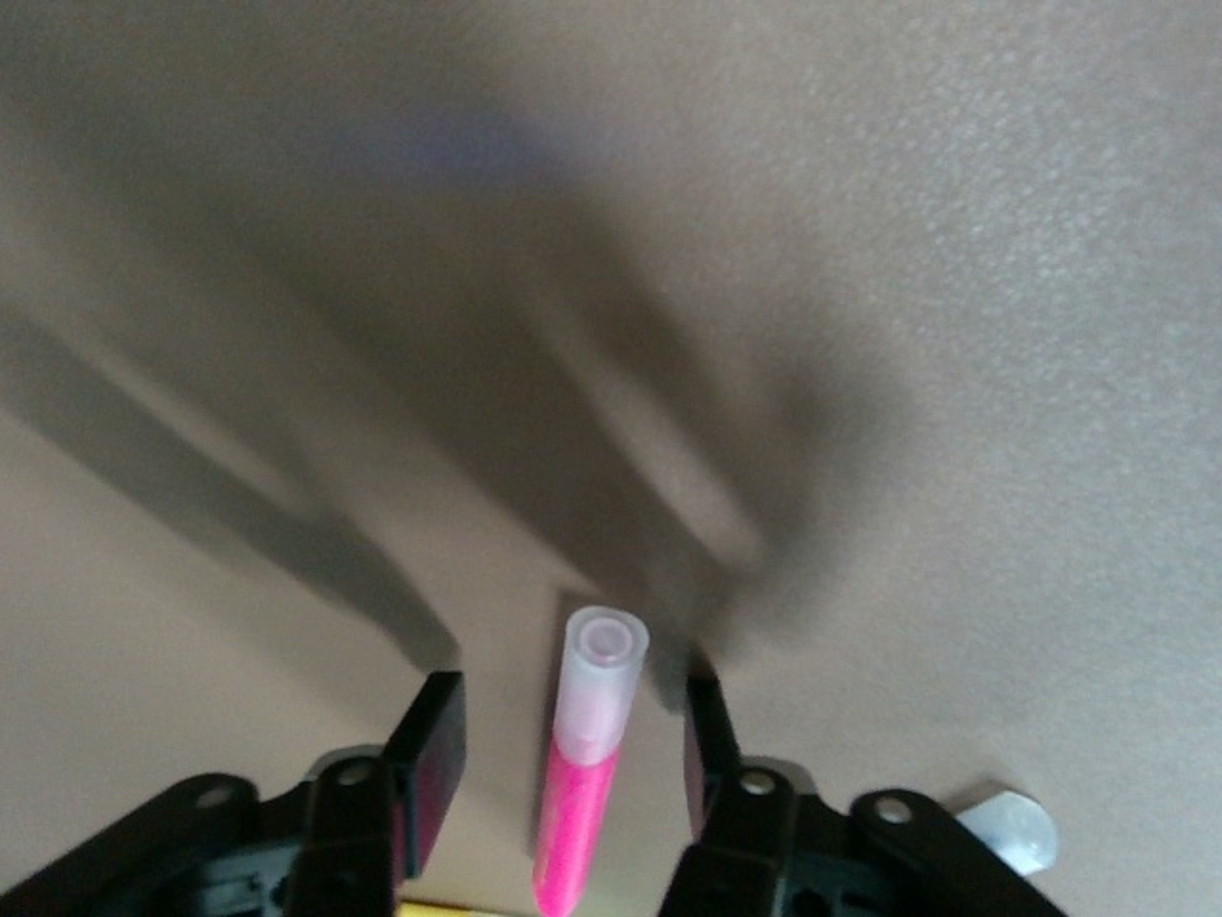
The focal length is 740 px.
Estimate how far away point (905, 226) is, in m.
0.083
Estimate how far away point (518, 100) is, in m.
0.080
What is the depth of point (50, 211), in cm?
9.7
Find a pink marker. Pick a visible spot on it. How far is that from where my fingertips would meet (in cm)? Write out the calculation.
Where the fingertips would meet: at (569, 746), depth: about 16.4 cm
Pink marker: at (604, 639), depth: about 13.5 cm
Forward = object depth - fingertip depth = 13.5 - 16.4 = -2.9 cm
Right of the fingertips: about 0.8 cm
Down from the fingertips: about -3.1 cm
Distance = sqrt(forward^2 + right^2 + down^2) = sqrt((-2.9)^2 + 0.8^2 + (-3.1)^2) = 4.3 cm
